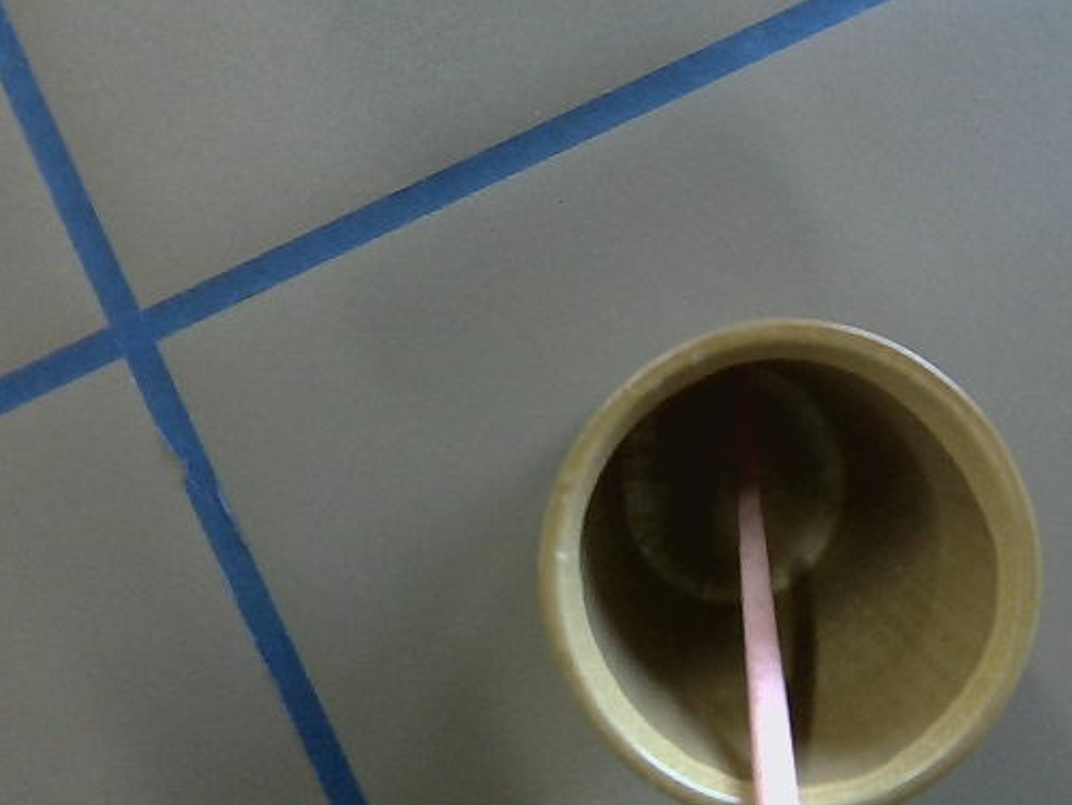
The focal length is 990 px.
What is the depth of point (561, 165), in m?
0.290
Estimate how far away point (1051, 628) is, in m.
0.290
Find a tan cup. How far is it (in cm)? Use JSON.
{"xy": [906, 566], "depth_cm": 22.0}
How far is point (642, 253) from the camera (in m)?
0.290
